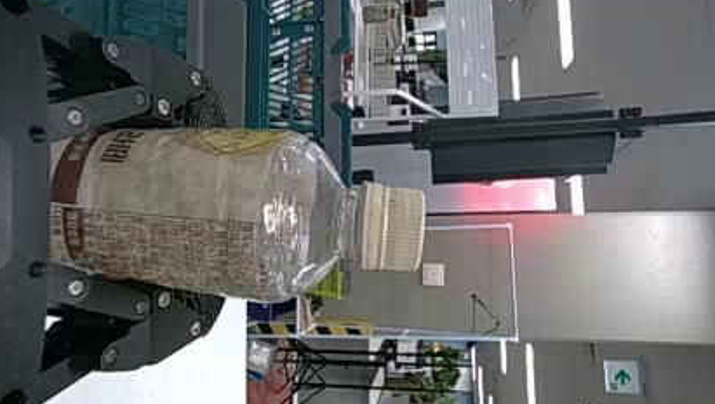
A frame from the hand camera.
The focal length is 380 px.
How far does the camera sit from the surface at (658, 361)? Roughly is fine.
Roughly 2.54 m.
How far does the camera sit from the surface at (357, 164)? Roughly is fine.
Roughly 2.42 m.
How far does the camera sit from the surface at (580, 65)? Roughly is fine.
Roughly 3.82 m.
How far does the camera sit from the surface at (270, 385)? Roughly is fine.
Roughly 2.76 m.
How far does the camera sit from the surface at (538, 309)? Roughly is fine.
Roughly 2.07 m.
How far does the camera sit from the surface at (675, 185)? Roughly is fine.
Roughly 2.33 m.
